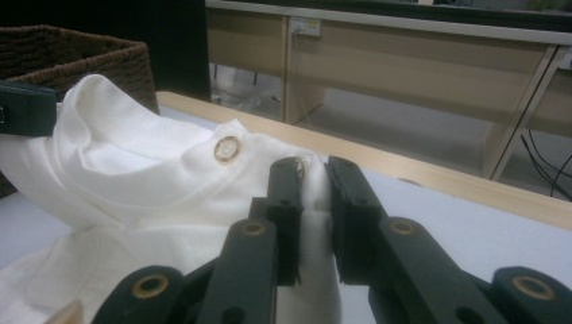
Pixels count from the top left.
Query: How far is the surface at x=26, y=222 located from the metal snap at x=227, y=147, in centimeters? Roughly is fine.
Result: 26 centimeters.
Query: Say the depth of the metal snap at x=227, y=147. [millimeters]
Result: 139 millimeters.
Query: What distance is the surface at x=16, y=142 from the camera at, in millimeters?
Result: 155 millimeters.
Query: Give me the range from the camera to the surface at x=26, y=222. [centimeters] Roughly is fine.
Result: 27 centimeters.
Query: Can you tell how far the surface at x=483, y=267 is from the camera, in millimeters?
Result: 247 millimeters.
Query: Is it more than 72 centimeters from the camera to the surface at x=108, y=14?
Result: Yes.
